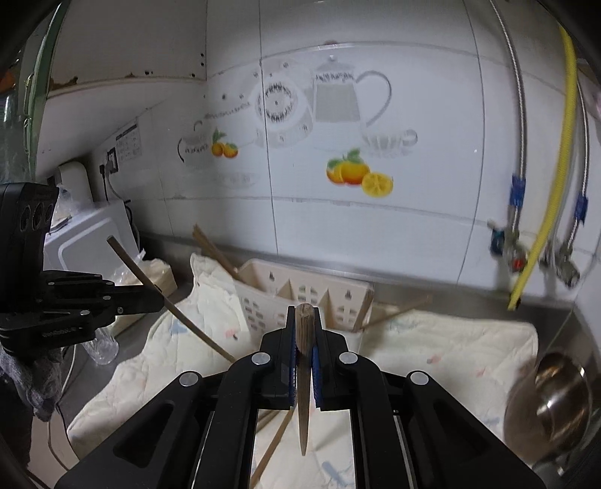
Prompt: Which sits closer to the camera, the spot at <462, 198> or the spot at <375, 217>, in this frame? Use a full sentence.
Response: In the comparison between the spot at <462, 198> and the spot at <375, 217>, the closer to the camera is the spot at <462, 198>.

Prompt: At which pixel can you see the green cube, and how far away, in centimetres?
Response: I can't spot any green cube.

